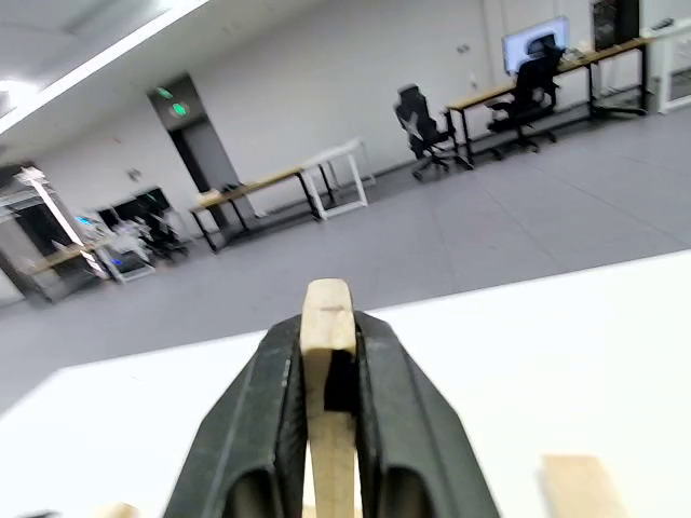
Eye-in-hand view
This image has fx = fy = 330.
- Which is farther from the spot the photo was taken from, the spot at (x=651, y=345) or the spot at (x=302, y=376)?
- The spot at (x=651, y=345).
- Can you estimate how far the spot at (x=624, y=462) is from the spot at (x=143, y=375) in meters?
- 0.651 m.
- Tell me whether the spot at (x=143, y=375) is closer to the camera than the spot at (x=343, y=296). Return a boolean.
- False
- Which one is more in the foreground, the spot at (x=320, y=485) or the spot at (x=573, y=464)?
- The spot at (x=320, y=485).
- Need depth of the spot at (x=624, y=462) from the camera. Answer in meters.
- 0.217 m.
